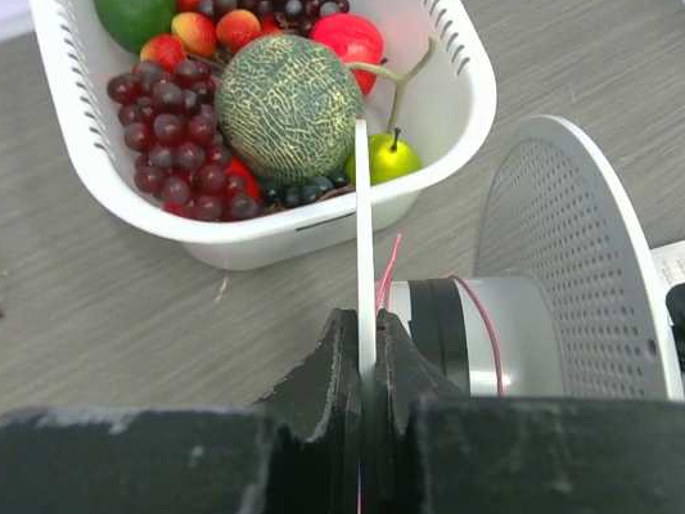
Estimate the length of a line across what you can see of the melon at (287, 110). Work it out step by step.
Real size: about 11.2 cm
Endpoints: (269, 179), (306, 39)
Size in pixels = sqrt((306 - 269)^2 + (179 - 39)^2) = 145 px
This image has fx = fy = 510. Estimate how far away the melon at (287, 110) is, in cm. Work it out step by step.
Depth = focal length * real size / size in pixels = 510 * 11.2 / 145 = 39.4 cm
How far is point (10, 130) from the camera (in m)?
0.454
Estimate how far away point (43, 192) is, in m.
0.440
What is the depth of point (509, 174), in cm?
20.6
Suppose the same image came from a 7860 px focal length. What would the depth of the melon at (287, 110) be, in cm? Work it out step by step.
Depth = focal length * real size / size in pixels = 7860 * 11.2 / 145 = 607.1 cm
